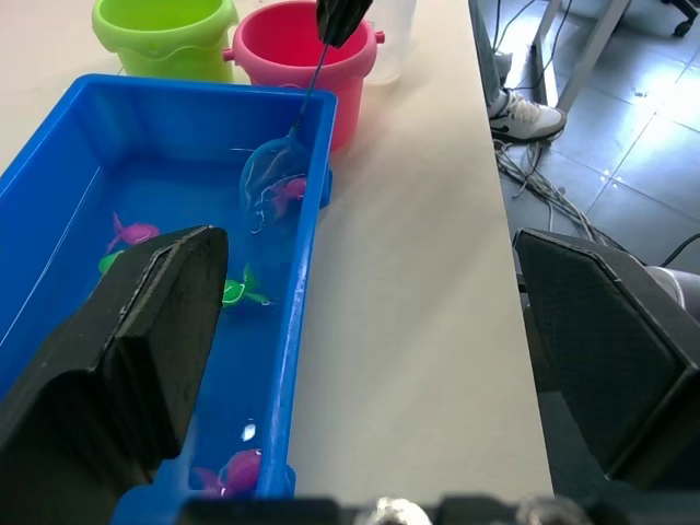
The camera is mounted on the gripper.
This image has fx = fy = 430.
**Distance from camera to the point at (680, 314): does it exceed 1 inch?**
Yes

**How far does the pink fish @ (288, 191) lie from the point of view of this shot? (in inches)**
Looks like 12.7 inches.

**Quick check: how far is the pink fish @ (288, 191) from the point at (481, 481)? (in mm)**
Roughly 229 millimeters in a straight line.

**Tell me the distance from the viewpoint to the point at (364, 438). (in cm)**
The depth is 25.3 centimeters.

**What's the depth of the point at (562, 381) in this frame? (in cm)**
I'd say 8.2 centimeters.

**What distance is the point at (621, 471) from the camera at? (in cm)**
Roughly 6.7 centimeters from the viewpoint.

